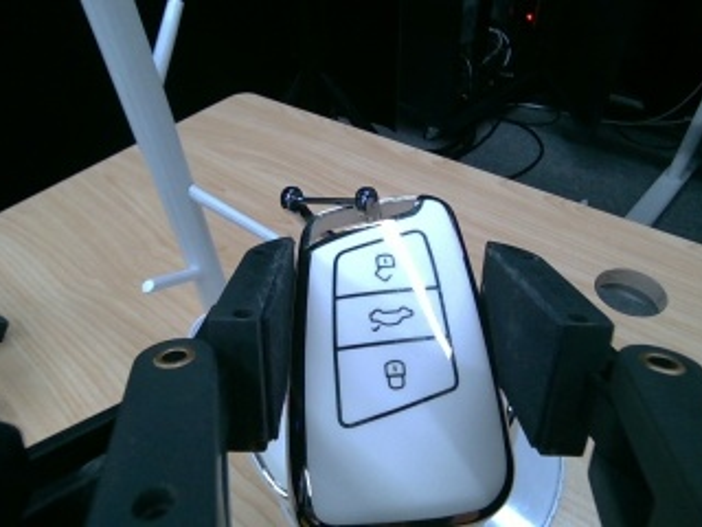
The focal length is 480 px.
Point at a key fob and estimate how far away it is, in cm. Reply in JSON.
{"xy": [400, 460], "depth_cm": 8.3}
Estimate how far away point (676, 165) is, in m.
1.376
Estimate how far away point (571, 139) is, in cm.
162.9
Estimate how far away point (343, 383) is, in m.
0.090
